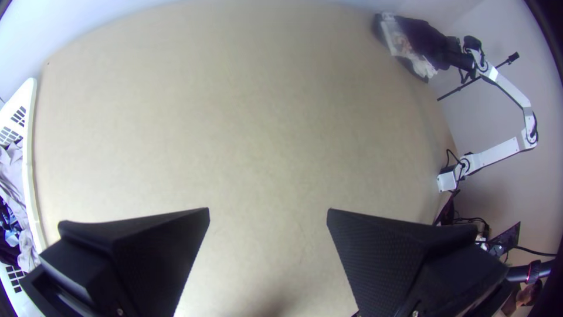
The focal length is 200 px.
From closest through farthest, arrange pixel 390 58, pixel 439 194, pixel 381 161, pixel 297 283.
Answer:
pixel 297 283 < pixel 381 161 < pixel 439 194 < pixel 390 58

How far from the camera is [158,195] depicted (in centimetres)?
24.6

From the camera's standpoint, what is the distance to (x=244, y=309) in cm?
24.0

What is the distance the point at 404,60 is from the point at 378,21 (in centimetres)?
16.9

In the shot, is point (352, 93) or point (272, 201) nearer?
point (272, 201)

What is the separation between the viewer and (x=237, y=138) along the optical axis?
29.8 centimetres

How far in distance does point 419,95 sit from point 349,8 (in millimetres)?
399

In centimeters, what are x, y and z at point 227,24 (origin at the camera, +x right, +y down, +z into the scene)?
(-8.3, -29.1, 34.8)

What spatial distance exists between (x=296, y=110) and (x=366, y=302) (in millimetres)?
315

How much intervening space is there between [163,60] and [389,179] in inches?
19.66

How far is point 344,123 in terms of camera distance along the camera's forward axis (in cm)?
36.9

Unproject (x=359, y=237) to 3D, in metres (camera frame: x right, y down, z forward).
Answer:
(0.040, 0.033, 0.077)

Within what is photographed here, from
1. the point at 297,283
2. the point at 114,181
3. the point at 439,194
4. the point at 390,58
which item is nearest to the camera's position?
the point at 114,181

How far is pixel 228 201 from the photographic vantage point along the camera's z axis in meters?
0.273

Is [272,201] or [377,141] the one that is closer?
[272,201]

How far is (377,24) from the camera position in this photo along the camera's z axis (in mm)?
509

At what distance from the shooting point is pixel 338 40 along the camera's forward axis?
0.440 meters

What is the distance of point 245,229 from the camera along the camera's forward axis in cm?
27.1

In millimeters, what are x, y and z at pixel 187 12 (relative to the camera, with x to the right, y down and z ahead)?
(-175, -330, 329)

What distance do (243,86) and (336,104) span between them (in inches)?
7.28

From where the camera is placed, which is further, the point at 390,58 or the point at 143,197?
the point at 390,58

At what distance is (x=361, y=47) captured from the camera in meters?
0.470

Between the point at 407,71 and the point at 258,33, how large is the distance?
1.781 ft
